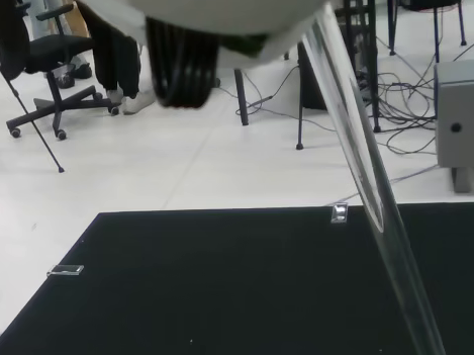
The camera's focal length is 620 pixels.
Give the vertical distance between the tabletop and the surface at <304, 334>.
approx. 0.0 cm
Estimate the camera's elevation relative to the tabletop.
approx. 40.2 cm
